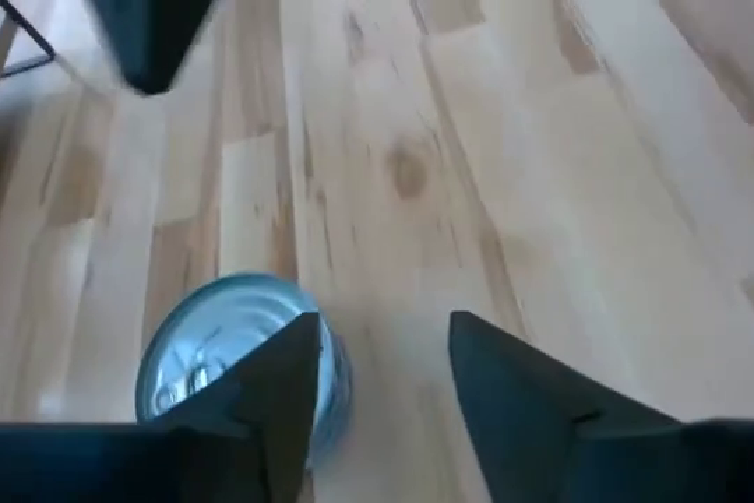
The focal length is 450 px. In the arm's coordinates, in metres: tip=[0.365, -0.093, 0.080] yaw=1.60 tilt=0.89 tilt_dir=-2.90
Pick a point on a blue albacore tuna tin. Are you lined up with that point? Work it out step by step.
Blue albacore tuna tin: at (242, 306)
Going straight down, the gripper lands at: (430, 406)
Gap right in the picture ≈ -0.071 m
Gap up in the picture ≈ 0.036 m
Picture right, in the arm's axes = (cos(yaw), sin(yaw)) = (cos(1.60), sin(1.60)) = (-0.029, 1.000)
Picture up, in the arm's axes = (-sin(yaw), cos(yaw)) = (-1.000, -0.029)
Move = gap right × picture right + gap up × picture up = -0.071 × (-0.029, 1.000) + 0.036 × (-1.000, -0.029) = (-0.034, -0.072) m
Goal = tip + move = (0.365, -0.093) + (-0.034, -0.072) = (0.331, -0.165) m
Length of the move = √((-0.034)² + (-0.072)²) = 0.080 m
Lined up (within 0.02 m)? 0.080 ≥ 0.02, so no
